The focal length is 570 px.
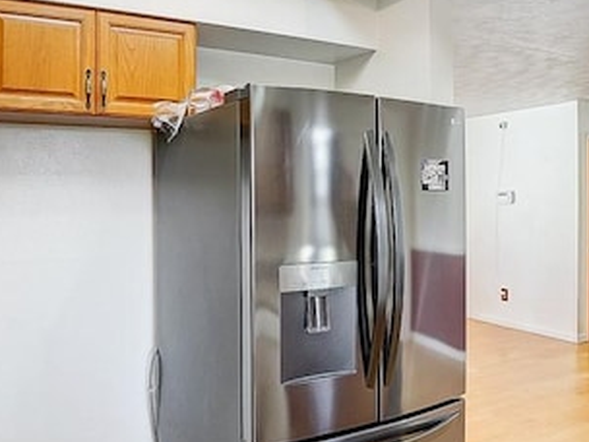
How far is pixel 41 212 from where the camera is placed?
2206 millimetres

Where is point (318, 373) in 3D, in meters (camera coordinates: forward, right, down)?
(1.76, 0.07, 0.47)

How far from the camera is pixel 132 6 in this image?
2.10 metres

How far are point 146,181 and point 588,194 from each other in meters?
4.96

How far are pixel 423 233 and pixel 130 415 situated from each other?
143cm

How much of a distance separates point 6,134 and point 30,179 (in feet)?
0.61

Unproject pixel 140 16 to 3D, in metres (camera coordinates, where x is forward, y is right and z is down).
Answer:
(2.12, -0.58, -0.76)

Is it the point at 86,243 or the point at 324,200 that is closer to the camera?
the point at 324,200

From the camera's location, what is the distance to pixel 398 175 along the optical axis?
6.29 feet

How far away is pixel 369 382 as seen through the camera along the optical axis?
184 cm

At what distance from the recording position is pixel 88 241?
7.53 ft

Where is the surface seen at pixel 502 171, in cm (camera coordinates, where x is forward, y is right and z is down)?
(661, 234, -55)

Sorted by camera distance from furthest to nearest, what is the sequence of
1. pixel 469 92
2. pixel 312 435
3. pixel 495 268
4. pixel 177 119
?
pixel 495 268
pixel 469 92
pixel 177 119
pixel 312 435

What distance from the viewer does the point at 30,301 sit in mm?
2188

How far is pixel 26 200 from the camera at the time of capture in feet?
7.15

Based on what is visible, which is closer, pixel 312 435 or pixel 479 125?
pixel 312 435

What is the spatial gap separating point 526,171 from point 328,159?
5154 millimetres

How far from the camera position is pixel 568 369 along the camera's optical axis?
195 inches

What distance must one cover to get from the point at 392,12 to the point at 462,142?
0.79 m

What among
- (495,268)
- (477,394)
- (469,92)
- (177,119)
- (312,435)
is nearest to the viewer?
(312,435)

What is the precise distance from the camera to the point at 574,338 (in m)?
5.83

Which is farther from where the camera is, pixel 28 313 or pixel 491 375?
pixel 491 375

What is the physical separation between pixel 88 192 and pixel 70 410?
88 centimetres
